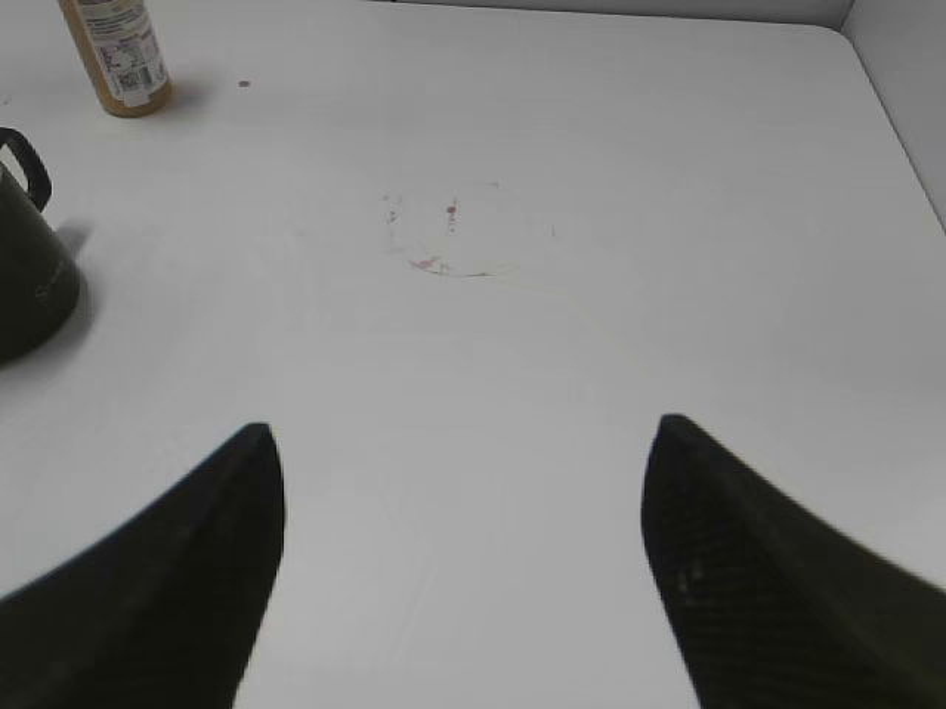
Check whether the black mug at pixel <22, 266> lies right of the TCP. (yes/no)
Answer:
no
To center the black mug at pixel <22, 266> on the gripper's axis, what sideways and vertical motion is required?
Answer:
215 millimetres to the left, 48 millimetres down
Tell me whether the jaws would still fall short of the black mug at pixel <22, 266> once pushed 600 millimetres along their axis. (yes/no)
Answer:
no
